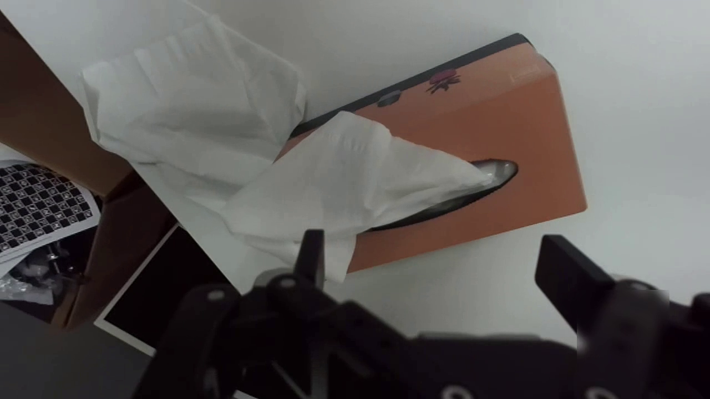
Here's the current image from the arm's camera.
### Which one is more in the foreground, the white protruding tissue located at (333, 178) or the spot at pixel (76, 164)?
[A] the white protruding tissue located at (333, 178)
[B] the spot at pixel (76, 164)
[A] the white protruding tissue located at (333, 178)

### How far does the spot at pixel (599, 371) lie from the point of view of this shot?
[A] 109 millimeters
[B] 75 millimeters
[B] 75 millimeters

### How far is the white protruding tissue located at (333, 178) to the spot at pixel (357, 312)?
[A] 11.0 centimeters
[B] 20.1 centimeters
[B] 20.1 centimeters

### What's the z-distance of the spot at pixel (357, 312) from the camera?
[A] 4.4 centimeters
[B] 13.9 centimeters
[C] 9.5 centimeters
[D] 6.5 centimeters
[C] 9.5 centimeters

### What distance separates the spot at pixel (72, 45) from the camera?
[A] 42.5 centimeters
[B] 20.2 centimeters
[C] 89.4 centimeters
[A] 42.5 centimeters

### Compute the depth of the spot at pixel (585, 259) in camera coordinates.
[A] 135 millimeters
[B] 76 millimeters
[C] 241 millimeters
[A] 135 millimeters

